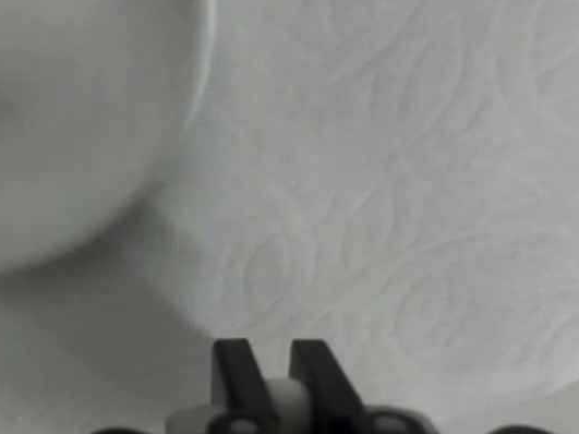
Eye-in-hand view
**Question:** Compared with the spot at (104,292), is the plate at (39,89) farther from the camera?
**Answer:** no

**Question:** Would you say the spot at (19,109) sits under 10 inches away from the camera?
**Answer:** yes

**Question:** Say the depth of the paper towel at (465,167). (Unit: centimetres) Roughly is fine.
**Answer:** 18 centimetres

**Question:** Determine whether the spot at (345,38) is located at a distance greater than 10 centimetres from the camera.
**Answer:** yes

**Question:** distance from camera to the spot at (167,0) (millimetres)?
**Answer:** 149 millimetres

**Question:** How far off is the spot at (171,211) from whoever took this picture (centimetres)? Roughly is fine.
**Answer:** 18 centimetres

